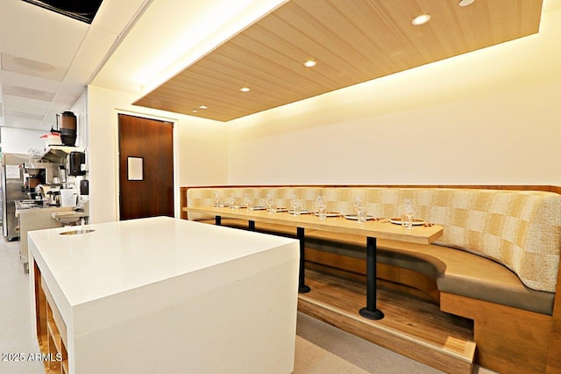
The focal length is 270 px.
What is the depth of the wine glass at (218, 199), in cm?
393.3
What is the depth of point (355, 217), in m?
2.426
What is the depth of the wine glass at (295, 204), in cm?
286.8
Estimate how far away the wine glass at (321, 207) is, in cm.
257.3
